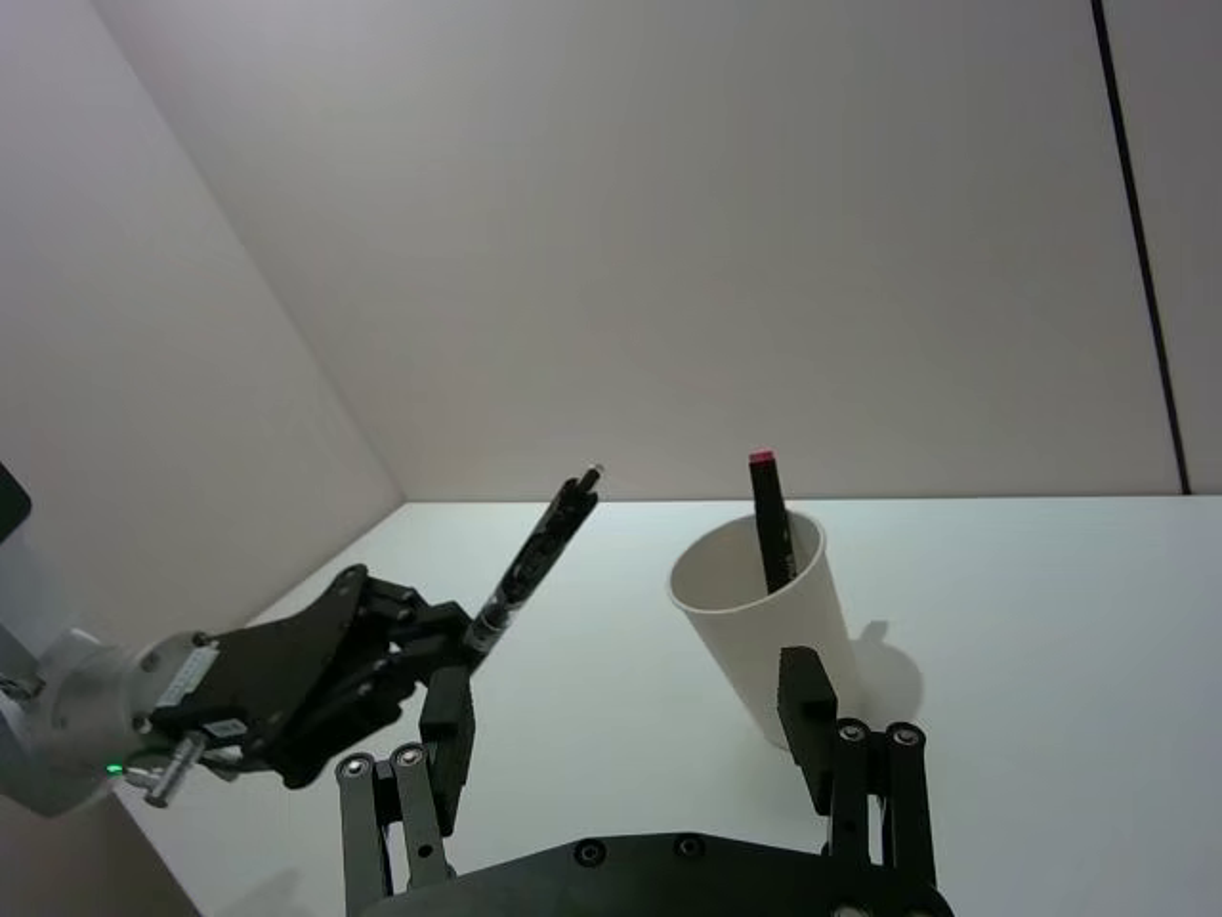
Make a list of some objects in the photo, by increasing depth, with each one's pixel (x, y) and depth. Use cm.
1. black marker: [772, 516], 42.0 cm
2. white paper cup: [718, 581], 44.0 cm

